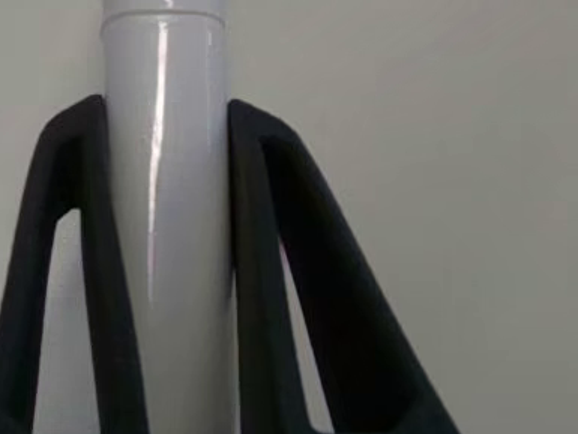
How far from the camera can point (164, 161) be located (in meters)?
0.115

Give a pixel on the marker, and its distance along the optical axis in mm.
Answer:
[164,119], 117 mm

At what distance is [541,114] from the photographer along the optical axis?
17.9cm

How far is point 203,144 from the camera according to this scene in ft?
0.386

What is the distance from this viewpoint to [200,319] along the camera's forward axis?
0.113 m

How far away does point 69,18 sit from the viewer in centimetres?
17.0

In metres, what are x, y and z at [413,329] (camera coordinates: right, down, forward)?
(0.019, 0.018, 0.167)

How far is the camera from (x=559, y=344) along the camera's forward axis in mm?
170

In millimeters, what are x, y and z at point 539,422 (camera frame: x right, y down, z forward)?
(39, 33, 166)

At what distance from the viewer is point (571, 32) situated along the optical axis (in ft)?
0.599

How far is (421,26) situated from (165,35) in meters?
0.072

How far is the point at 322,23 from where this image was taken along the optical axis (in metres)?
0.177
